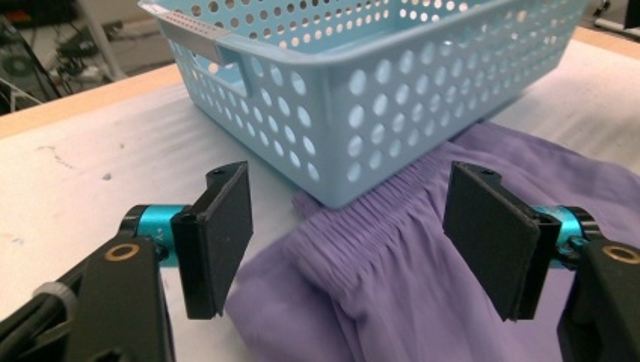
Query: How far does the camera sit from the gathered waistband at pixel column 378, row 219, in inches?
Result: around 6.6 inches
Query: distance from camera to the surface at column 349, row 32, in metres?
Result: around 0.356 metres
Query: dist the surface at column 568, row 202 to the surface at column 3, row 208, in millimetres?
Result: around 345 millimetres
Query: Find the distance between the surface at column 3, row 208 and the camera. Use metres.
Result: around 0.201 metres
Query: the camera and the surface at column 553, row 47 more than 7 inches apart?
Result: yes
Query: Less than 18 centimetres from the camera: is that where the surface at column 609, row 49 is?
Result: no
